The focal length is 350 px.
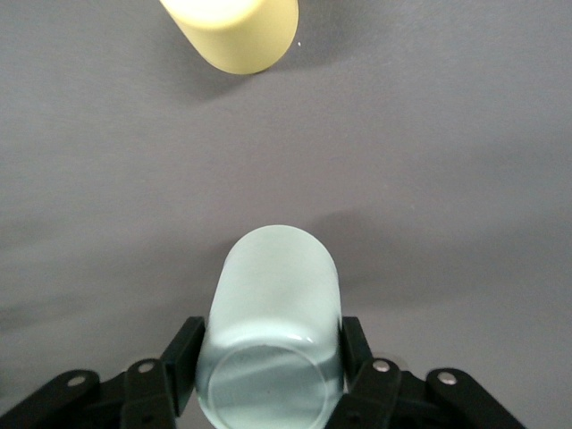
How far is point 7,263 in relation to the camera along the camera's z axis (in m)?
0.274

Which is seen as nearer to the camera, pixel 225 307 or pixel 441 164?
pixel 225 307

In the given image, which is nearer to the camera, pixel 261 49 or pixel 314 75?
pixel 261 49

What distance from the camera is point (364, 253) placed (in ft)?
0.881

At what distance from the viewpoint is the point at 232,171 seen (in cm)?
25.4

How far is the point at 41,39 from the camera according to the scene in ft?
0.762

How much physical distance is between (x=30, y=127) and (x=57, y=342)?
178mm

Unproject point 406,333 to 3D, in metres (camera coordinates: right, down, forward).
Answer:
(0.098, 0.098, 0.286)

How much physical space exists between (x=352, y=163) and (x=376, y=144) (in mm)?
21

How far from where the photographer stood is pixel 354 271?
0.893 feet

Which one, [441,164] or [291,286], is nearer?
[291,286]

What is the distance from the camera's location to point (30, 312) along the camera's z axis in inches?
11.20

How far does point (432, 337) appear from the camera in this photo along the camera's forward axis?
0.938ft

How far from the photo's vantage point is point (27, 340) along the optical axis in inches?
11.46

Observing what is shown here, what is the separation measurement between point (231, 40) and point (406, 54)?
0.404ft

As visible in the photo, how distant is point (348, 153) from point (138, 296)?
7.89 inches

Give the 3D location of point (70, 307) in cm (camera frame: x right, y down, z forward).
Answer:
(-18.0, 7.6, 28.3)

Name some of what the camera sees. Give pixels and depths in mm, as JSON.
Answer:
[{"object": "pale green cup", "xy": [273, 295], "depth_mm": 136}]
